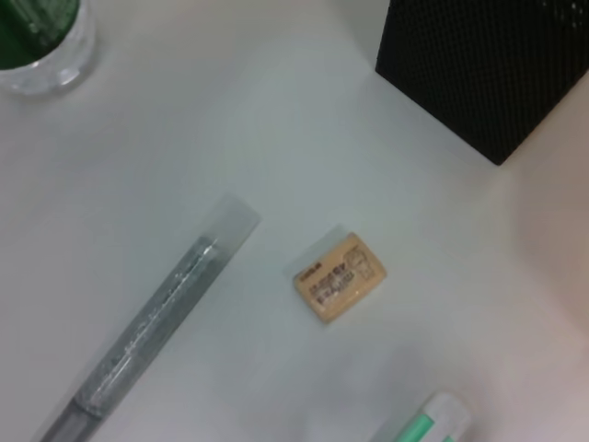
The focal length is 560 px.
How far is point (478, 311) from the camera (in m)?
0.221
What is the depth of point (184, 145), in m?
0.244
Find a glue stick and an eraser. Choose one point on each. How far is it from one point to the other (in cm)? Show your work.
Glue stick: at (444, 421), depth: about 20.8 cm
Eraser: at (341, 277), depth: about 21.8 cm
Offset across the image: about 6.4 cm
Depth offset = 21.8 - 20.8 = 1.0 cm
Straight-line distance = sqrt(offset across the image^2 + depth offset^2) = sqrt(6.4^2 + 1.0^2) = 6.5 cm
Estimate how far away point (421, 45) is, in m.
0.215
